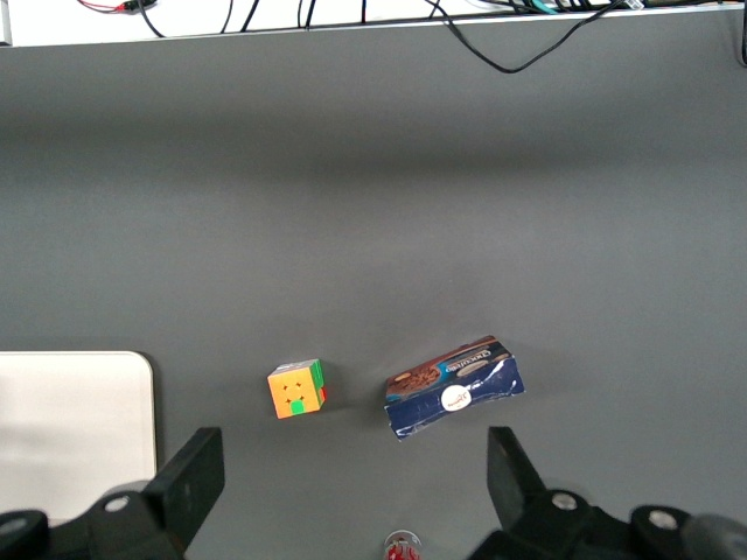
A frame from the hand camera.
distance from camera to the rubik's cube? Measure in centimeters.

Approximately 56.1 cm

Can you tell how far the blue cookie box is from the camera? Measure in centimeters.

Approximately 51.9 cm

